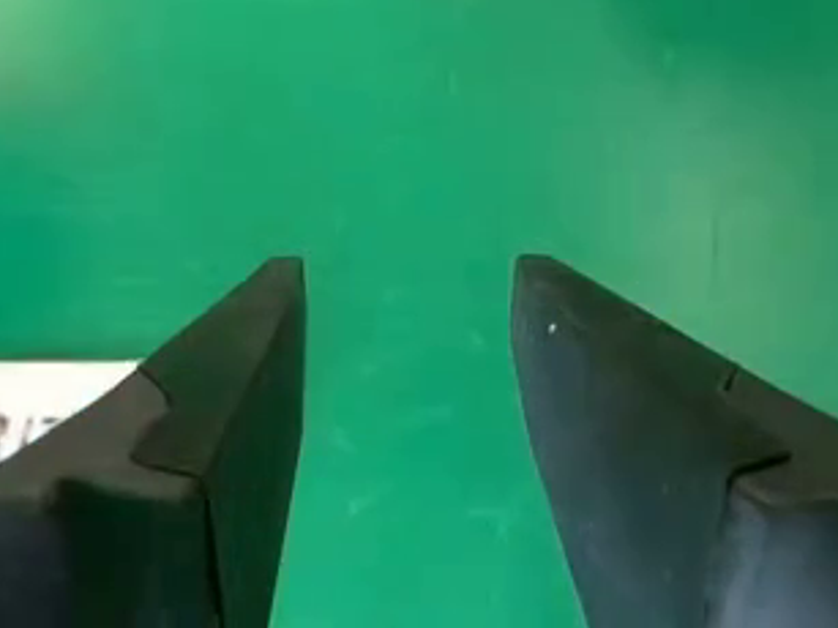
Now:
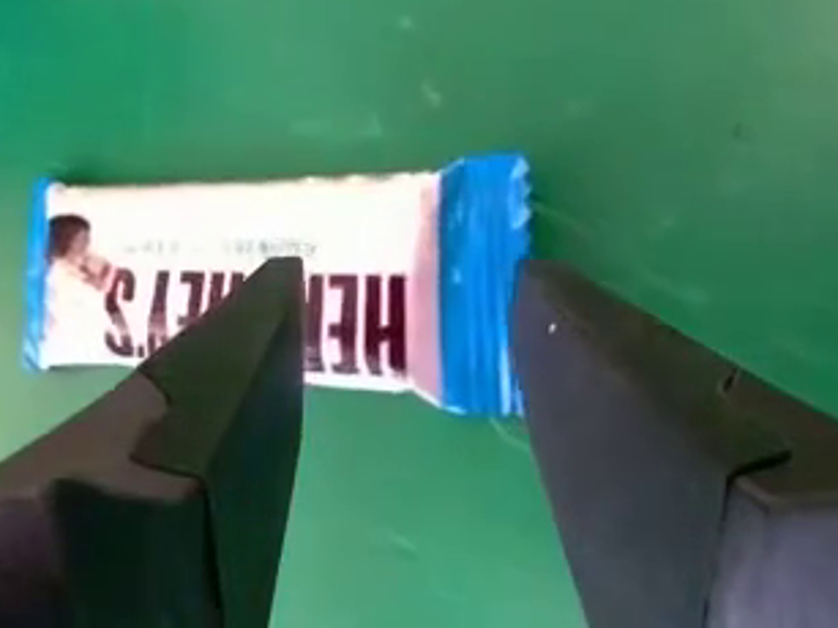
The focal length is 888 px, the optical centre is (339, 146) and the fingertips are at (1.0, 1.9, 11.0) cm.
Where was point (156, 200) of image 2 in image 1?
[36, 368]
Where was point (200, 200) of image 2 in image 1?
[61, 371]
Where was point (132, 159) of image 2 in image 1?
[14, 342]
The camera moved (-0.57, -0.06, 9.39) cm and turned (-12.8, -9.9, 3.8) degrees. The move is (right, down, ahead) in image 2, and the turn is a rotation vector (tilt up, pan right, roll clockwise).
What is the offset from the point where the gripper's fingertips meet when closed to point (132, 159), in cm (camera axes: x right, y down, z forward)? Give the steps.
Match in image 1: (14, 342)
Lens distortion: small
Corrected for the turn = (14, 342) rotated by (12.8, 9.9, -3.8) degrees = (192, 151)
Disparity in x = 192 - 132 = 60 px
Pixels from centre = 192 - 339 = -147 px
Depth = (focal length * move right - pixels from centre * move ahead) / disparity = (888 * (-0.57) - (-147) * 9.39) / 60 = (-506.16 - (-1380.33)) / 60 = 874.17 / 60 = 14.6 cm
Right of the camera = (x - centre x) * depth / focal length = (132 - 339) * 14.6 / 888 = -3.4 cm
Down from the camera = (y - centre y) * depth / focal length = (159 - 146) * 14.6 / 888 = 0.2 cm
From the fingertips = (right, down, depth) - fingertips = (-3.4, 0.2, 14.6) - (1.0, 1.9, 11.0) = (-4.4, -1.7, 3.6) cm
Between the fingers? no
